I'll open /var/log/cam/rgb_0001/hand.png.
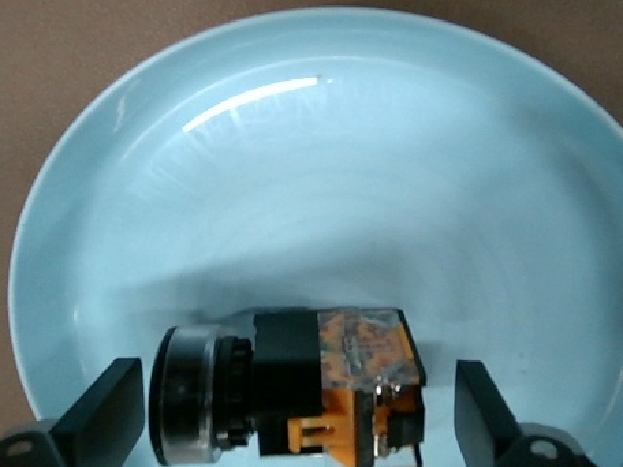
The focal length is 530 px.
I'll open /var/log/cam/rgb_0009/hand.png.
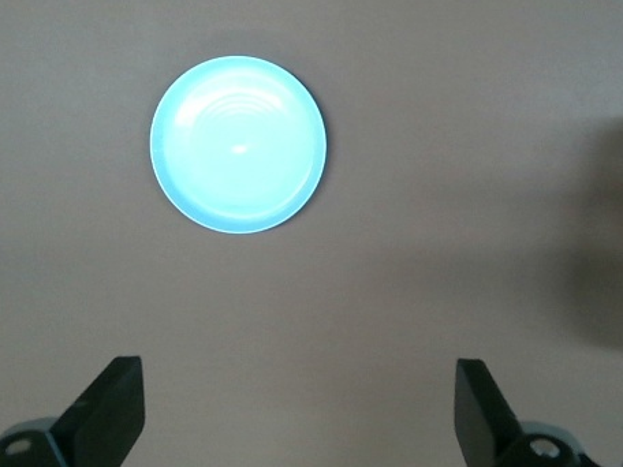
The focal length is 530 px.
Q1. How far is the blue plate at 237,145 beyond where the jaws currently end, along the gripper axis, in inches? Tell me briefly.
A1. 16.0 in along the approach axis.

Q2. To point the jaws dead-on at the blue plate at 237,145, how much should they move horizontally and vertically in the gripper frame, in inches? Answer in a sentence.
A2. I'd say 3.6 in left and 2.9 in up.

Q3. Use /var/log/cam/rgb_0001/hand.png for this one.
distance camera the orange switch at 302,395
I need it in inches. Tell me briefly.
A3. About 5.0 in from the camera.

